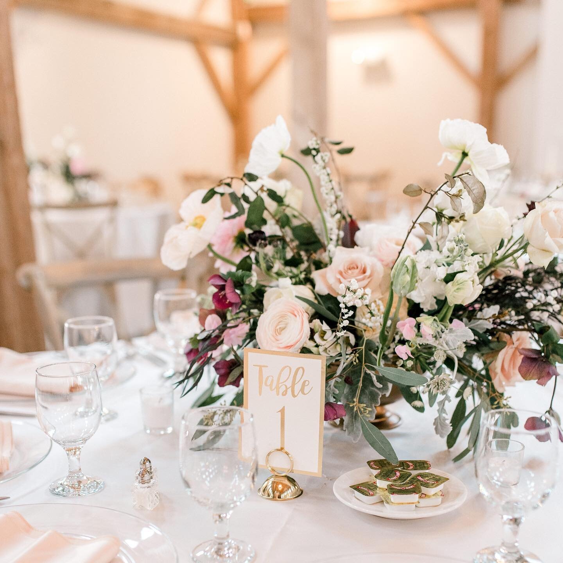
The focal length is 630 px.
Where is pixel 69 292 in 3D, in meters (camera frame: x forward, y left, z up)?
(3.44, 1.17, -0.06)

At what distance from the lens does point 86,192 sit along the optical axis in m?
4.96

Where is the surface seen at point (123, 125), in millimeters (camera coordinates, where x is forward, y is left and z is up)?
(7324, 1852, 1829)

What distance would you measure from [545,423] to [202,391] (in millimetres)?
748

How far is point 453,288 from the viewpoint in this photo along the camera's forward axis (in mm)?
837

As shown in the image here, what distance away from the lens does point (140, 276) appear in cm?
213

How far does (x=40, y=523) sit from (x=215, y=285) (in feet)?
1.32

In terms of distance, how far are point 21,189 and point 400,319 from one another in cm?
237

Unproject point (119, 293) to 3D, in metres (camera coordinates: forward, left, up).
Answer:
(3.77, 0.98, -0.07)

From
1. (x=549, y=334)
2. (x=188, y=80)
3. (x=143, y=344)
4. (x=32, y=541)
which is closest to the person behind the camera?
(x=32, y=541)

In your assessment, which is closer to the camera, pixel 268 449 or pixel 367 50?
pixel 268 449

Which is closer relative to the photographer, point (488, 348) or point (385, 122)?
point (488, 348)

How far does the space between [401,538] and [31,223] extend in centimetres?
256

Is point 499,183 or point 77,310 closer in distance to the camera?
point 499,183

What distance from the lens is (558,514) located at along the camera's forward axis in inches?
31.7

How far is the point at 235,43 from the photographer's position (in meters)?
9.17

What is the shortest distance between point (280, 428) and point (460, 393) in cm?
27

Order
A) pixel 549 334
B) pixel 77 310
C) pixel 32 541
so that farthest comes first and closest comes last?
pixel 77 310, pixel 549 334, pixel 32 541

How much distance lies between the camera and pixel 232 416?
700mm

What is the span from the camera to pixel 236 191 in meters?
1.15

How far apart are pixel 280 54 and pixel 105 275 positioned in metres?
7.81

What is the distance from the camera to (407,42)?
828cm

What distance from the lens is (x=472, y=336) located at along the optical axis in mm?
836
